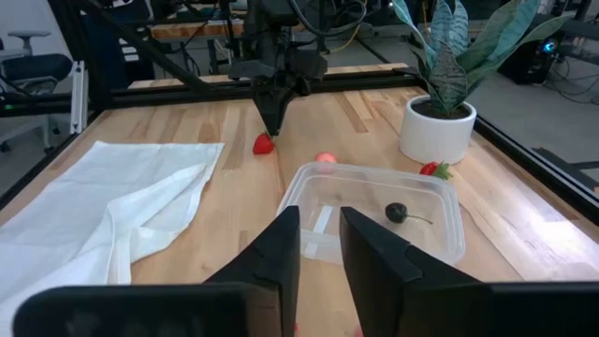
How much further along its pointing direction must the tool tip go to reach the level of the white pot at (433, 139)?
32.6 cm
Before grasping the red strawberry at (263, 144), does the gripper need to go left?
yes
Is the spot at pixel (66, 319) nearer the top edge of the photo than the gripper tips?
no
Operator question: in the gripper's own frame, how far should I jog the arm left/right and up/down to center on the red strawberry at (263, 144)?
left 6.7 cm and down 8.2 cm
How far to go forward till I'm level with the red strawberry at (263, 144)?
37.9 cm
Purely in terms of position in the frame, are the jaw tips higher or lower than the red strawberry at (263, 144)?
lower
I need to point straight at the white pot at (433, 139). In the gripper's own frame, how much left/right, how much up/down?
right 18.3 cm and down 5.8 cm
